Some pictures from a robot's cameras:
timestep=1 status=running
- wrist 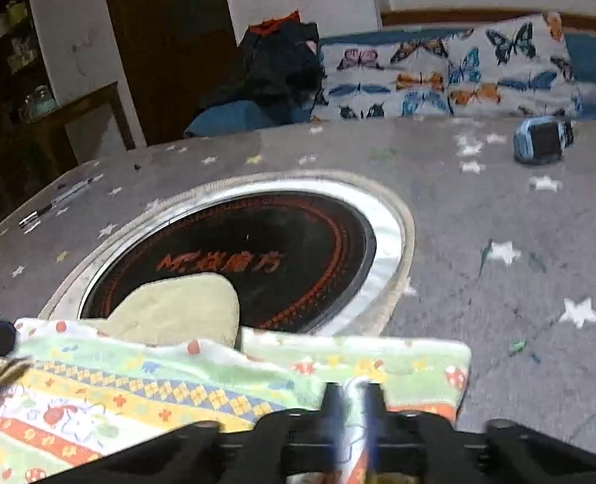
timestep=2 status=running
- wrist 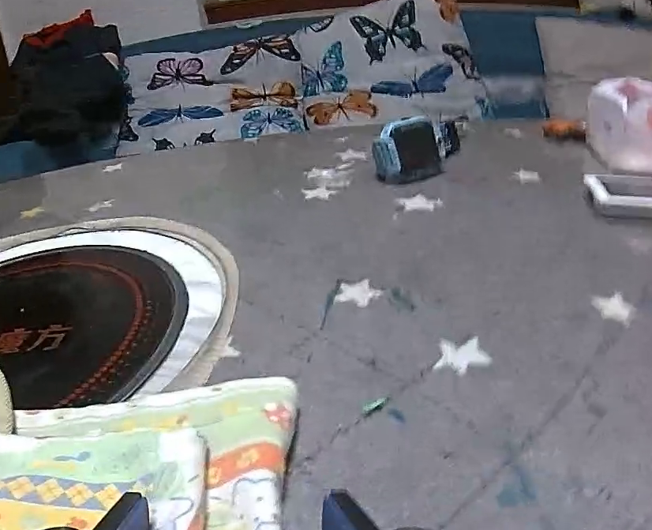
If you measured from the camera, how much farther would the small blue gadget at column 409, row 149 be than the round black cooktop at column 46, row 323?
0.4 feet.
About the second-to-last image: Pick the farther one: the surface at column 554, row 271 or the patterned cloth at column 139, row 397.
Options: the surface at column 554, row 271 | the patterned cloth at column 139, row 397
the surface at column 554, row 271
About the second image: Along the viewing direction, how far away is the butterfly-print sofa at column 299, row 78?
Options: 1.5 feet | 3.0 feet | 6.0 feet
6.0 feet
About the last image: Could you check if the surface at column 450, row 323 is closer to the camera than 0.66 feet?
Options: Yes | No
No
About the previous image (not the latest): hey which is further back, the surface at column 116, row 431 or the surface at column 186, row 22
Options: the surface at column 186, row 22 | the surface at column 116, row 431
the surface at column 186, row 22
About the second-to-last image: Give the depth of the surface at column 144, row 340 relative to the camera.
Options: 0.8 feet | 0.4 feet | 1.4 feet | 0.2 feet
0.8 feet
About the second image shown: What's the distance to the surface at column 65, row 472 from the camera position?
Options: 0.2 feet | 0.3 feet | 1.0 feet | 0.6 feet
0.6 feet
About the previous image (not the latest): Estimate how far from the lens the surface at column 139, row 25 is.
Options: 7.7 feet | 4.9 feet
7.7 feet
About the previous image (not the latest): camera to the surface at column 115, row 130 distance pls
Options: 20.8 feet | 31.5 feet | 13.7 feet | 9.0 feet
9.0 feet
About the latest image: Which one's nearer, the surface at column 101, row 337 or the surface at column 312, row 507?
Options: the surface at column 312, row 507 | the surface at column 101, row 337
the surface at column 312, row 507
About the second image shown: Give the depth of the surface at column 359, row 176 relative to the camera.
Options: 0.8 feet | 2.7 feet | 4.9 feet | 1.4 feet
1.4 feet
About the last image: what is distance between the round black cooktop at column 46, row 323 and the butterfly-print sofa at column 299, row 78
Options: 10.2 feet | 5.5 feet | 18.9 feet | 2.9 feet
5.5 feet
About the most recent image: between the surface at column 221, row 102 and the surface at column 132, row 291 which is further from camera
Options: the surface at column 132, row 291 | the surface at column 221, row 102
the surface at column 221, row 102
